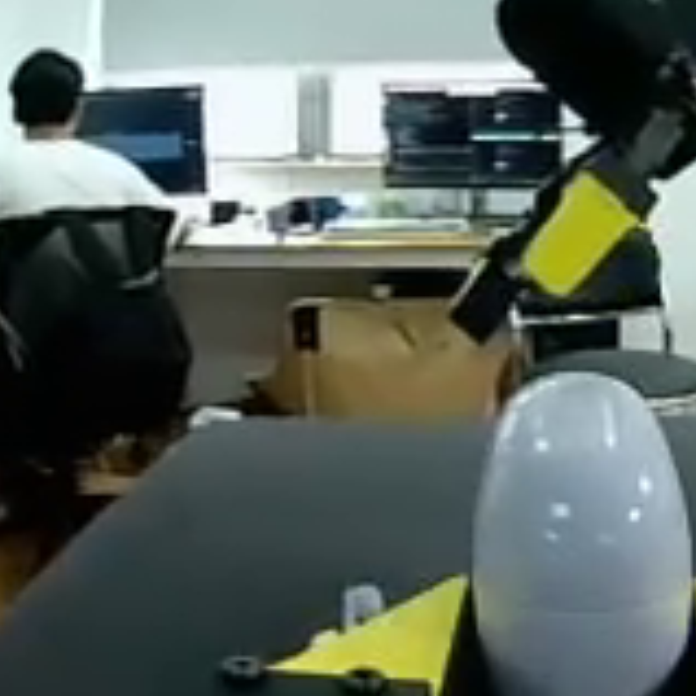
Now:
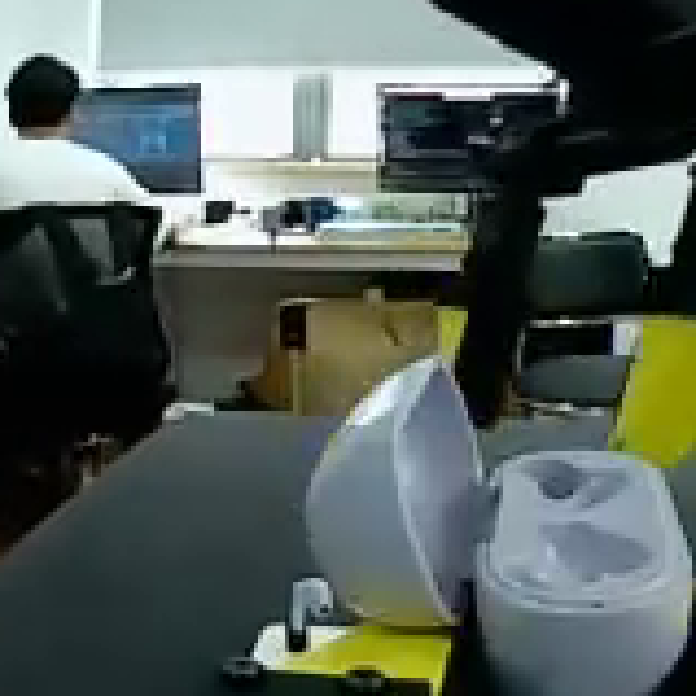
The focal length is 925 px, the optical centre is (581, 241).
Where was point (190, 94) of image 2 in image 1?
[193, 94]
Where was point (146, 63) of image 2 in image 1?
[149, 64]
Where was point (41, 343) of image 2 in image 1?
[62, 348]
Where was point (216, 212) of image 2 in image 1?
[222, 212]
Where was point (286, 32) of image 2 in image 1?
[288, 31]
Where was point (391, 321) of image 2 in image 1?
[403, 321]
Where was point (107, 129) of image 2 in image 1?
[112, 129]
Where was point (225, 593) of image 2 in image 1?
[269, 603]
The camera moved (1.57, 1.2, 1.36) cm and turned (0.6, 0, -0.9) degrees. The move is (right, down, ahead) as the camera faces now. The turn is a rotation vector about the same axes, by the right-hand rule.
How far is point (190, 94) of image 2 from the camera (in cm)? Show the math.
Match in image 1: (193, 94)
Lens distortion: too large to triangulate
Depth ≈ 269.6 cm
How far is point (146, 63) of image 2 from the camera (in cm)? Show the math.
Match in image 1: (149, 64)
Lens distortion: too large to triangulate
Depth ≈ 285.5 cm
